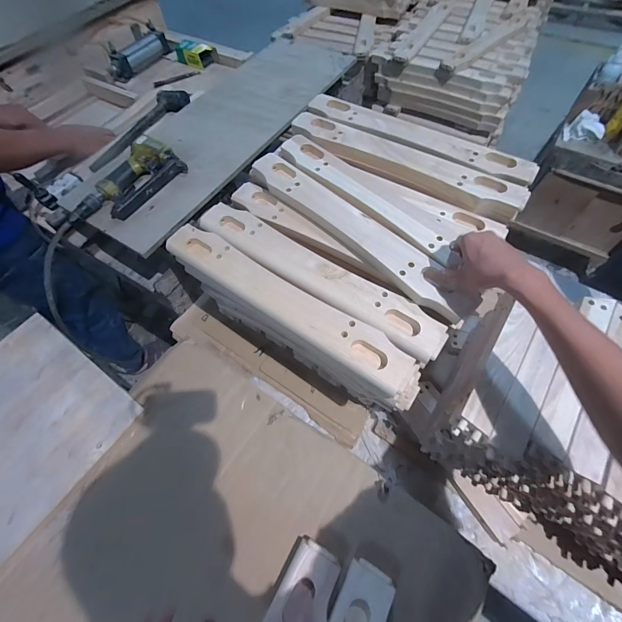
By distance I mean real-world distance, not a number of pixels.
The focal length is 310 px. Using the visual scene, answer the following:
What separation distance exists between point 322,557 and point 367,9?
201.3 centimetres

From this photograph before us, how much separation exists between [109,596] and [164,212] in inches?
25.55

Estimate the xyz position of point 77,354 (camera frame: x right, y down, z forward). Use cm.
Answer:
(-47.0, 8.7, 63.2)

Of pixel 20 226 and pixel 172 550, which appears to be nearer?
pixel 172 550

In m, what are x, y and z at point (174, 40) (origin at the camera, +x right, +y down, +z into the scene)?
(-0.554, -1.097, 1.277)

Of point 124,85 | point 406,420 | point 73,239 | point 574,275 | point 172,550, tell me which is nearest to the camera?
point 172,550

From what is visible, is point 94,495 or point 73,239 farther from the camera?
point 73,239

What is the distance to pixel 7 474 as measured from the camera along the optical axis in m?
0.538

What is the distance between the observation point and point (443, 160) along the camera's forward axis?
2.032ft

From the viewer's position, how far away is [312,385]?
0.692 meters

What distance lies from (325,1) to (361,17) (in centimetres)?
19.4

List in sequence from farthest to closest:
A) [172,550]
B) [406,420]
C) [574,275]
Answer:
[574,275] > [406,420] > [172,550]

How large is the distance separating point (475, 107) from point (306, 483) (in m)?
1.401

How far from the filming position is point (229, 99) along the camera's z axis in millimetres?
863

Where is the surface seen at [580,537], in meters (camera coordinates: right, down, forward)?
(0.447, 0.375, 0.521)

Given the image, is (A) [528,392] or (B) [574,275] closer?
(A) [528,392]

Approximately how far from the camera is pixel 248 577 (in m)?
0.466

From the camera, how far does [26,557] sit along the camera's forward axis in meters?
0.488

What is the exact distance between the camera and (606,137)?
126.3cm

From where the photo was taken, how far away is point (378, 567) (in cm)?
46.2

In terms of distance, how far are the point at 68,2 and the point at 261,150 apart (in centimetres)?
107.7

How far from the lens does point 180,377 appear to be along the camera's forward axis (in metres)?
0.618

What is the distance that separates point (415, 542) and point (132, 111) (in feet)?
4.195
